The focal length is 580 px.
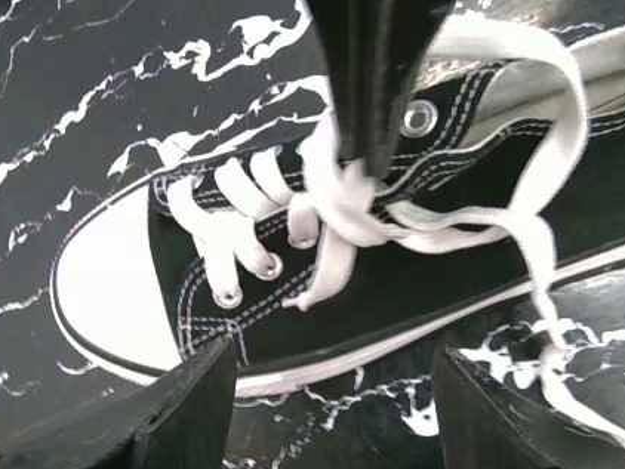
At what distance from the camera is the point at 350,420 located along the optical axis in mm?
211

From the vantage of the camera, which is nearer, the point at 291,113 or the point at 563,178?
the point at 563,178

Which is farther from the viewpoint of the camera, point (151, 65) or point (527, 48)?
point (151, 65)

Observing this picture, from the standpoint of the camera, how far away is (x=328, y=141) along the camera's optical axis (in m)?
0.150

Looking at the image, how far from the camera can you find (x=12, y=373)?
0.891 ft

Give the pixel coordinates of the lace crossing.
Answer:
(356, 207)

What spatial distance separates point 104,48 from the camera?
287 millimetres

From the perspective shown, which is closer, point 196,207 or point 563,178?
point 563,178

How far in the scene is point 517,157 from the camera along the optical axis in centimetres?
16.4

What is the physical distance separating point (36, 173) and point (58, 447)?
23.8cm

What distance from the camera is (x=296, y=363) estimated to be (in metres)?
0.195

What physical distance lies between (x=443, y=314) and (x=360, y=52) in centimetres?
10.3

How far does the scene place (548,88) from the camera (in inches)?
5.92

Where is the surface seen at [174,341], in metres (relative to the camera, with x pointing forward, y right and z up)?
(0.199, -0.048, -0.037)

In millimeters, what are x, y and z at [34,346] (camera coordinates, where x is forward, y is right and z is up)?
(270, -129, -53)

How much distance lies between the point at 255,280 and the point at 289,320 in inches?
0.69

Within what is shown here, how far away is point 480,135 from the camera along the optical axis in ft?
0.495

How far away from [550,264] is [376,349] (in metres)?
0.068
